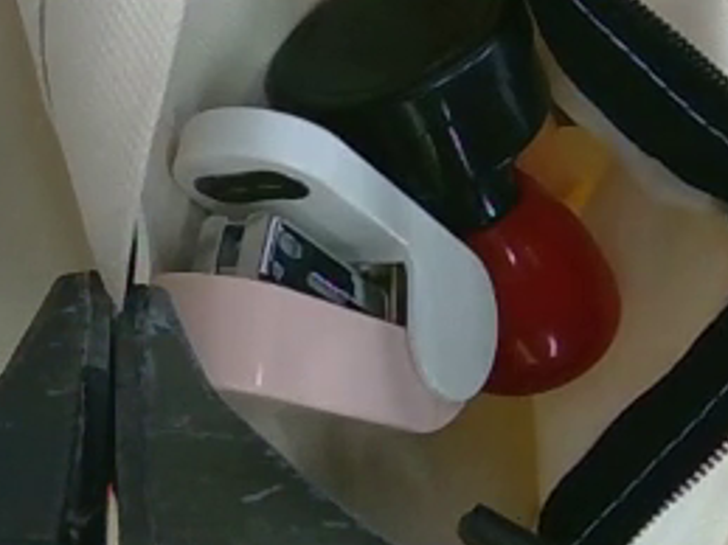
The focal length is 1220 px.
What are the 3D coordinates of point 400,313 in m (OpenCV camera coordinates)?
(0.005, 0.006, 0.196)

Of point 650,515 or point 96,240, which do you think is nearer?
point 96,240

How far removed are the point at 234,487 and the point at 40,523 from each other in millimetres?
15

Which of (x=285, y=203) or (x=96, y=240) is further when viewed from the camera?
(x=285, y=203)

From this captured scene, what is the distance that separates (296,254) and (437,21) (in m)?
0.045

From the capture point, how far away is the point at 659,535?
0.436 metres

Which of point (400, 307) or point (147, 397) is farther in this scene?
point (400, 307)

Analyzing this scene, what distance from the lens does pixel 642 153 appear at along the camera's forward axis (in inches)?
8.19

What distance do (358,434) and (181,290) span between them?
0.055 meters

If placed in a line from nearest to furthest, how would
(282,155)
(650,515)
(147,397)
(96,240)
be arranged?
(147,397)
(96,240)
(282,155)
(650,515)

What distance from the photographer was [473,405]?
0.234 meters

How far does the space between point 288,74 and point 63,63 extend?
6.6cm

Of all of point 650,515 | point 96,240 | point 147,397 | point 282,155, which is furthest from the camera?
point 650,515

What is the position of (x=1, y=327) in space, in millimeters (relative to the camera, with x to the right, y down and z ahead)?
(-52, 8, 168)

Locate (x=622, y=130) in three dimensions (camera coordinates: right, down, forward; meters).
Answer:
(0.040, -0.023, 0.206)

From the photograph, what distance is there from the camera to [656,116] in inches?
7.90

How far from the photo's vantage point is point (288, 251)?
18.0 cm

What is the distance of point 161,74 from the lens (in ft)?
0.456

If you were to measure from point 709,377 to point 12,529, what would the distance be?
16.6cm

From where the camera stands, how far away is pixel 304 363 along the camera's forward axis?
0.180m

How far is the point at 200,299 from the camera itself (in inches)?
6.70

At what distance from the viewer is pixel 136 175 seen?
13.8cm

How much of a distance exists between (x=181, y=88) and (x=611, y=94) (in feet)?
0.221
